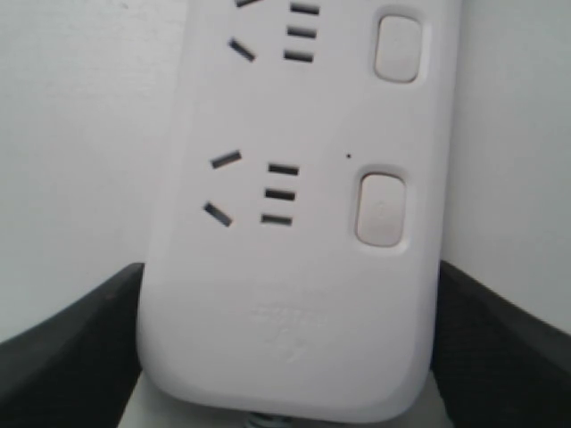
Give me the range from the camera to pixel (15, 176). Answer in a sentence. Answer: Pixel (15, 176) has a depth from the camera of 13.2 cm.
What is the depth value of pixel (311, 158)? Answer in a sentence. Answer: The camera is separated from pixel (311, 158) by 10.9 cm.
What distance is pixel (139, 196) from the camera at? Answer in a sentence. Answer: From where the picture was taken, pixel (139, 196) is about 13.4 cm away.
